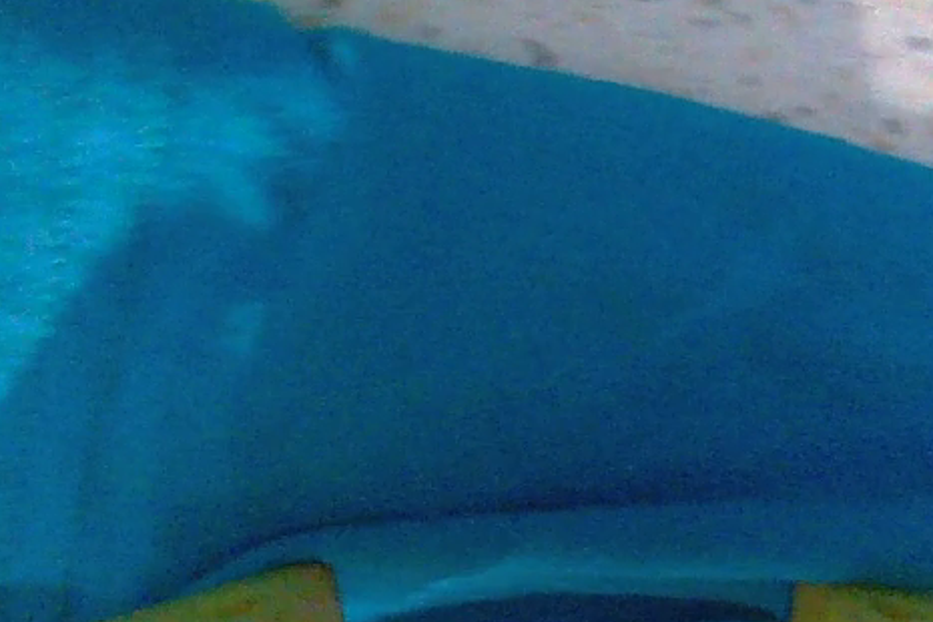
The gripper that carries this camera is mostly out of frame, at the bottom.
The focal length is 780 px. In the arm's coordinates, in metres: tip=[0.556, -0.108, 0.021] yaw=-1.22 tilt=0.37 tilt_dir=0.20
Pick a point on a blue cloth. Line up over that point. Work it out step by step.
Blue cloth: pixel (594, 364)
Going straight down, the gripper lands at: (562, 608)
Gap right in the picture ~ 0.004 m
Gap up in the picture ~ 0.031 m
Picture right, in the arm's axes = (cos(yaw), sin(yaw)) = (cos(-1.22), sin(-1.22)) = (0.344, -0.939)
Picture up, in the arm's axes = (-sin(yaw), cos(yaw)) = (0.939, 0.344)
Move = gap right * picture right + gap up * picture up = 0.004 * (0.344, -0.939) + 0.031 * (0.939, 0.344) = (0.030, 0.007) m
Goal = tip + move = (0.556, -0.108) + (0.030, 0.007) = (0.586, -0.101) m
Distance to move = sqrt(0.030**2 + 0.007**2) = 0.031 m
Lined up before the move (within 0.02 m)? 0.031 >= 0.02, so no
